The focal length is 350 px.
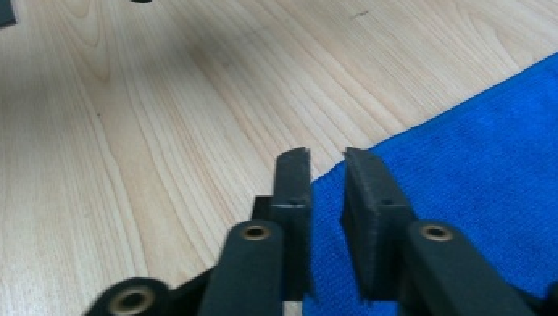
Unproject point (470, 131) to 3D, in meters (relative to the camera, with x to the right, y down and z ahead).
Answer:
(0.099, -0.014, 0.176)

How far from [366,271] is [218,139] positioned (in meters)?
0.13

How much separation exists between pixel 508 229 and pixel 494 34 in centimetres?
13.9

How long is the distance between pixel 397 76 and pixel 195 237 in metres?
0.14

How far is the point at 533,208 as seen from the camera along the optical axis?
150 mm

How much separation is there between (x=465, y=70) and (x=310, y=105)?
9.7 centimetres

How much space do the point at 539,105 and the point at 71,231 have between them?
246mm

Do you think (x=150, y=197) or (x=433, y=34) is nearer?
(x=150, y=197)

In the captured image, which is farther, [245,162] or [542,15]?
[542,15]

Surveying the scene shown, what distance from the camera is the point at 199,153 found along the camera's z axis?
0.19 metres

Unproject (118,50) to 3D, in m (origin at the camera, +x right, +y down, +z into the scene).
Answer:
(-0.108, -0.072, 0.239)

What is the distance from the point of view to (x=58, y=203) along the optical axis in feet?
0.58

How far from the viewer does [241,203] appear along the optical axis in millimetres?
168

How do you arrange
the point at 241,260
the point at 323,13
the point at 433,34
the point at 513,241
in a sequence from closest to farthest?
the point at 241,260
the point at 513,241
the point at 433,34
the point at 323,13

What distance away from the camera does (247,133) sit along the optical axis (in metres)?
0.19

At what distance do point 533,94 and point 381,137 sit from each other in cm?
9.0

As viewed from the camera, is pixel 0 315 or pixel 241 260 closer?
pixel 241 260

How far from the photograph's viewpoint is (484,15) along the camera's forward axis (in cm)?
23.0

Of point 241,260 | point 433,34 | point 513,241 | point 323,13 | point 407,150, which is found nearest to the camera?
point 241,260

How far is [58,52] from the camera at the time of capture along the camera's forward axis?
24.3 centimetres

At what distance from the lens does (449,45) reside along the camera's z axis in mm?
216

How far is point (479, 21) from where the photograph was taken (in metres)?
0.23

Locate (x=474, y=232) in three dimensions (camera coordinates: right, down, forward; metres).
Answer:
(0.085, 0.032, 0.147)
